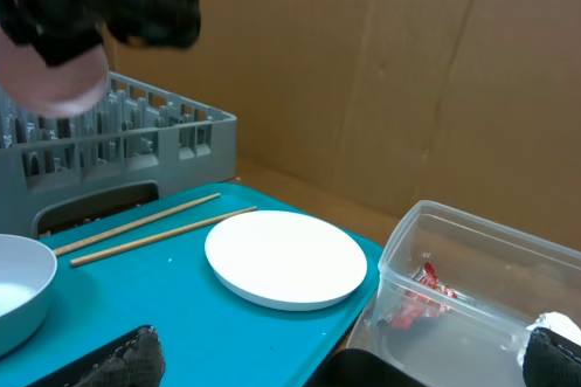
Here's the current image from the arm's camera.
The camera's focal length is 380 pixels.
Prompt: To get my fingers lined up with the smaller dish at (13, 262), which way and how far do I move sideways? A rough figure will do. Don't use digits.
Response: Left twenty-eight centimetres

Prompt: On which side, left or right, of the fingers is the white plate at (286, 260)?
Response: Left

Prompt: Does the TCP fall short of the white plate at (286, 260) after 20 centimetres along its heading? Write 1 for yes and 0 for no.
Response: 1

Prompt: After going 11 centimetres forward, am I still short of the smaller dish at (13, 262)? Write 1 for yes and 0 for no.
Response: 1

